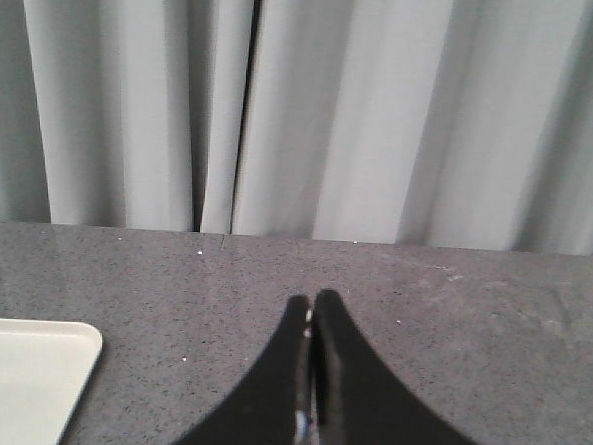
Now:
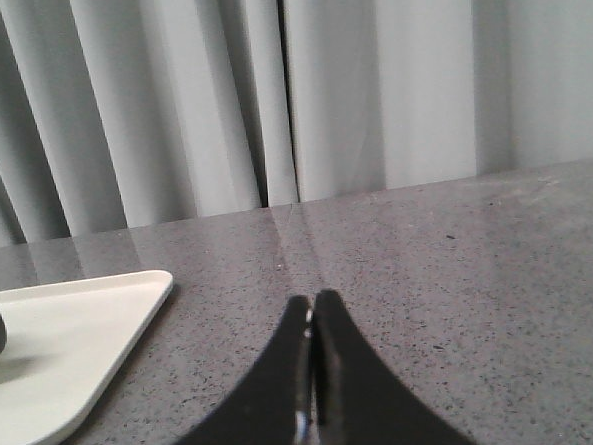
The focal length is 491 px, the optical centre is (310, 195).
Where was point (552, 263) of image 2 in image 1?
[433, 397]
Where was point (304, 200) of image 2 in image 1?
[236, 233]
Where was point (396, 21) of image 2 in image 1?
[360, 92]
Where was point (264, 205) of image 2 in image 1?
[196, 230]
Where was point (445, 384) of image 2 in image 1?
out of view
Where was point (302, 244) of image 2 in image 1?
[229, 307]
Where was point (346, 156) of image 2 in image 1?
[284, 200]
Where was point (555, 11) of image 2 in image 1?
[498, 123]
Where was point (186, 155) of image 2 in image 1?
[126, 165]
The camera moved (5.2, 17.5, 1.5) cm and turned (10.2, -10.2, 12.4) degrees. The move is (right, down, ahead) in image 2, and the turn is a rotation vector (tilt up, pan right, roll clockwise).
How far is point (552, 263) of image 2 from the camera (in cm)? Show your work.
Same point in image 1: (433, 397)
Lens distortion: small
Without the rotation = (433, 397) rotated by (-10.2, 10.2, -12.4) degrees = (608, 480)
Parallax in y = 480 - 263 = 217 px
Pixels from centre = 480 - 195 = 285 px
Depth = (focal length * move down - pixels from centre * move ahead) / parallax = (491 * 17.5 - 285 * 1.5) / 217 = (8592.5 - 427.5) / 217 = 8165 / 217 = 37.6 cm
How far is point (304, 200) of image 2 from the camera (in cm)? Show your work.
Same point in image 1: (236, 233)
Lens distortion: small
Without the rotation = (236, 233) rotated by (-10.2, 10.2, -12.4) degrees = (342, 328)
Parallax in y = 328 - 200 = 128 px
Pixels from centre = 328 - 195 = 133 px
Depth = (focal length * move down - pixels from centre * move ahead) / parallax = (491 * 17.5 - 133 * 1.5) / 128 = (8592.5 - 199.5) / 128 = 8393 / 128 = 65.6 cm
